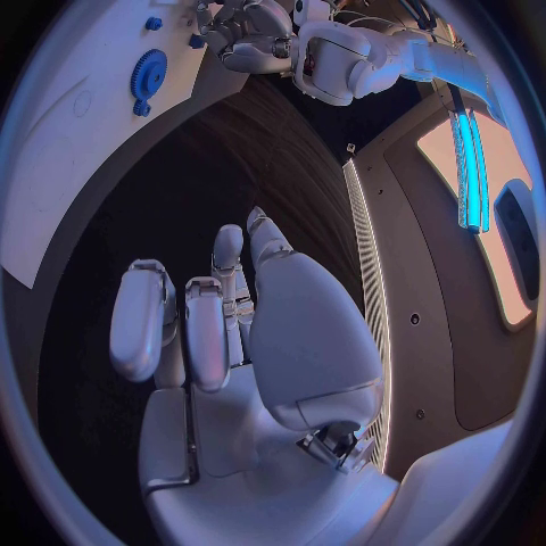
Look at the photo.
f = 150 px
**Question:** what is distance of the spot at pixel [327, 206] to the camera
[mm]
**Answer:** 1464 millimeters.

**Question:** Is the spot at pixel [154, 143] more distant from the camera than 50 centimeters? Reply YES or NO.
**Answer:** NO.

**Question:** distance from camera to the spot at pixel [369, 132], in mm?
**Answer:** 1948 millimeters.

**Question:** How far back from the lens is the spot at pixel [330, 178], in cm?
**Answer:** 176 centimeters.

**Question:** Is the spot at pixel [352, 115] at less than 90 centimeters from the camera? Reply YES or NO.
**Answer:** NO.

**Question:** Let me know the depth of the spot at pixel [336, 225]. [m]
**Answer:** 1.47 meters.

